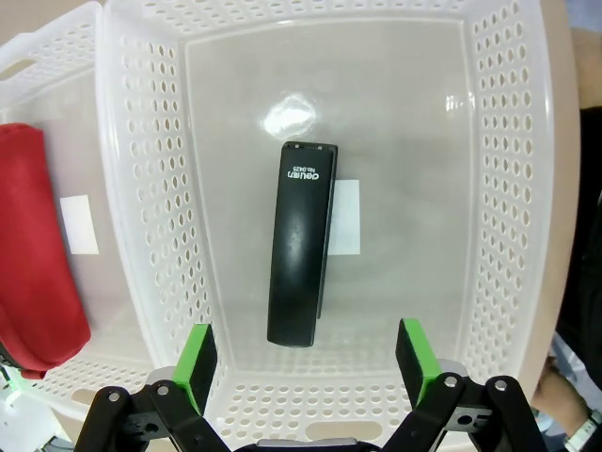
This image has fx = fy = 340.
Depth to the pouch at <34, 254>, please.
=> 0.213 m.
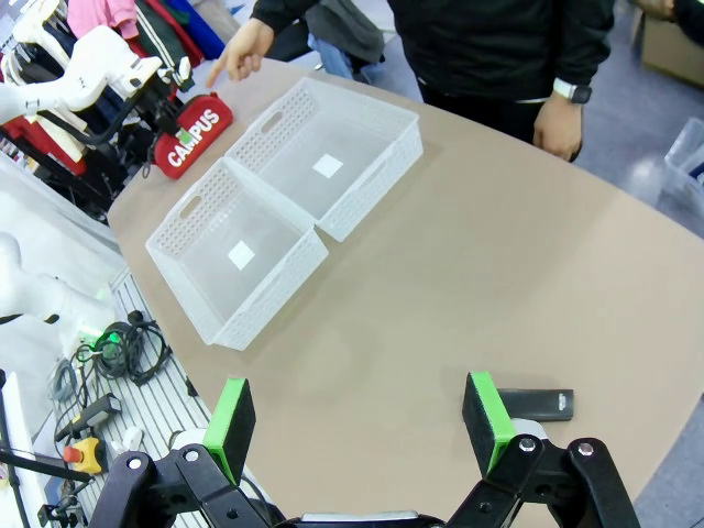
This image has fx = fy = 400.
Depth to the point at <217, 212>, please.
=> 0.711 m.
